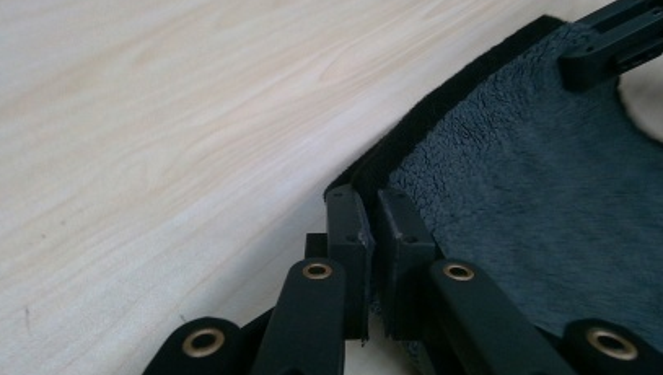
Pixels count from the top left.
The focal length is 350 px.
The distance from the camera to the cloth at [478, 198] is 16.6cm.
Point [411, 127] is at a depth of 14.8cm.
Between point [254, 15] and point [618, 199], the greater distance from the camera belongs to point [254, 15].
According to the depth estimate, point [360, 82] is 20.1cm from the camera.
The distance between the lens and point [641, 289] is 15.0cm.
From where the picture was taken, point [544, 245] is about 16.1cm away.
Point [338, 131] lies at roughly 18.1cm from the camera.
